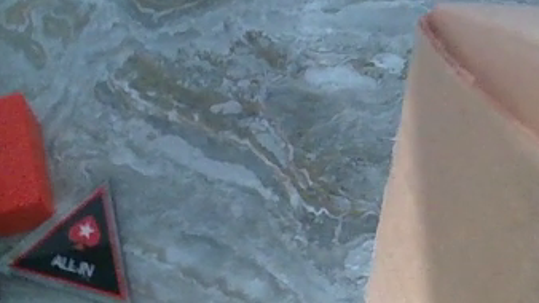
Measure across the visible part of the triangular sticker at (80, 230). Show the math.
Real span ≈ 4.9 cm
Edges: (64, 287), (93, 191)
Apparent span = √((93 - 64)² + (287 - 191)²) = 100 px
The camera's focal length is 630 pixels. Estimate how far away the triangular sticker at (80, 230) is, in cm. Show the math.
Depth = focal length · real span / apparent span = 630 · 4.9 / 100 = 30.9 cm
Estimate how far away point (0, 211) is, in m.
0.28
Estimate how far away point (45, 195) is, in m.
0.30
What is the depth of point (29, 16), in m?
0.35
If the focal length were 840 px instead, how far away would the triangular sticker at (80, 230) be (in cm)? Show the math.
Depth = focal length · real span / apparent span = 840 · 4.9 / 100 = 41.2 cm
